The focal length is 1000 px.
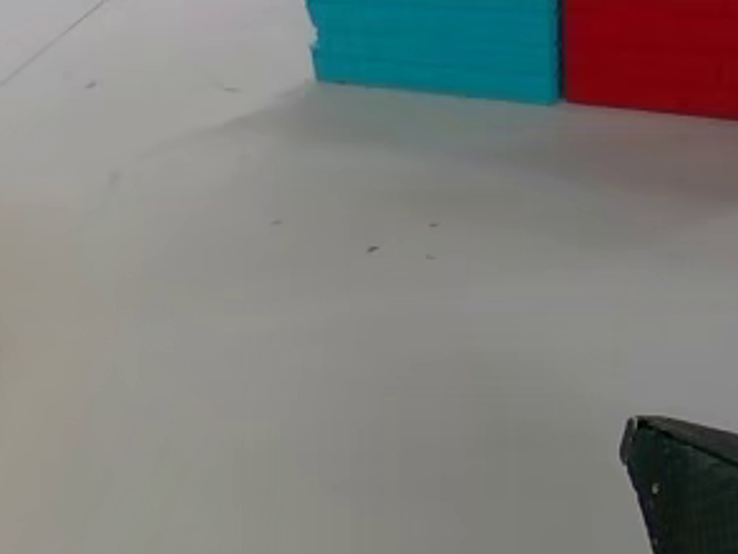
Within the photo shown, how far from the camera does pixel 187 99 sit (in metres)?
0.361

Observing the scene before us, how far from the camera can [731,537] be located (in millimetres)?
86

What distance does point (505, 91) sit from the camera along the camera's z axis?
0.994 feet

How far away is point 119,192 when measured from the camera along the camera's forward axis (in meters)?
0.320

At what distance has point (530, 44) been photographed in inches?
11.36

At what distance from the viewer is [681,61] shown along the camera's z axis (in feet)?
0.897

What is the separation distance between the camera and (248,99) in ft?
1.156

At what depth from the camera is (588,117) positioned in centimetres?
30.5
